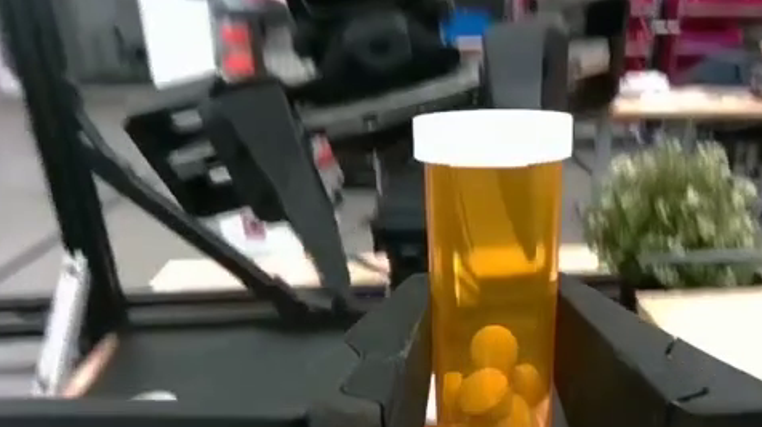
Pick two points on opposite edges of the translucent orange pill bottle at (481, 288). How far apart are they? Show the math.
Physical size ≈ 2.2 cm
Endpoints: (429, 288), (557, 288)
Apparent size = 557 - 429 = 128 px
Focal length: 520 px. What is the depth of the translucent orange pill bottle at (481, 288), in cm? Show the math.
Distance = focal length × physical size / apparent size = 520 × 2.2 / 128 = 8.9 cm
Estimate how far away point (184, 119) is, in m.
0.181
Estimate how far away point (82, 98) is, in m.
0.531
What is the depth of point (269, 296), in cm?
60.2
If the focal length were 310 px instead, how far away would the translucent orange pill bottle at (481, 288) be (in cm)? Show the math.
Distance = focal length × physical size / apparent size = 310 × 2.2 / 128 = 5.3 cm
